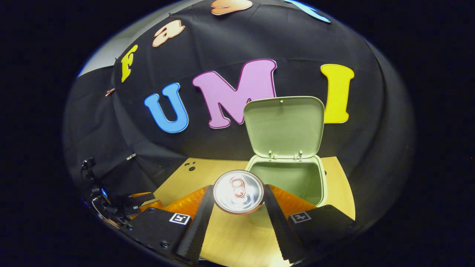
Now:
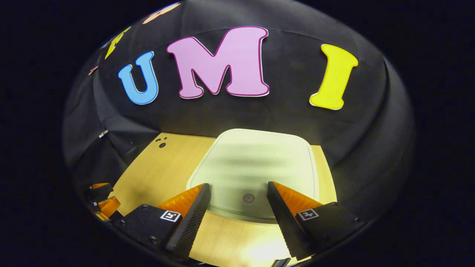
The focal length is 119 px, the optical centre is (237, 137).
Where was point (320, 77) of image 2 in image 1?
[324, 96]
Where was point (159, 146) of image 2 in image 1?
[189, 169]
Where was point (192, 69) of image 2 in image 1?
[219, 103]
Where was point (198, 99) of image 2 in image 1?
[225, 129]
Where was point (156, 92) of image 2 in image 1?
[186, 122]
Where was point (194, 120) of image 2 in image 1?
[222, 146]
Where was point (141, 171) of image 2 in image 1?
[172, 191]
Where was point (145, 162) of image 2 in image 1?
[175, 184]
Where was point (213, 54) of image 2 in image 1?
[235, 89]
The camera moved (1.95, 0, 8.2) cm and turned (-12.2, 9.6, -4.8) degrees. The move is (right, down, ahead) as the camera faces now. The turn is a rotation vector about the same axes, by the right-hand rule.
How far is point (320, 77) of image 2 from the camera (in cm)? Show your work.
In image 1: (324, 96)
Lens distortion: too large to triangulate
Depth by eye ≈ 26.0 cm
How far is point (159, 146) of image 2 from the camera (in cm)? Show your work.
In image 1: (189, 169)
Lens distortion: too large to triangulate
Depth by eye ≈ 64.7 cm
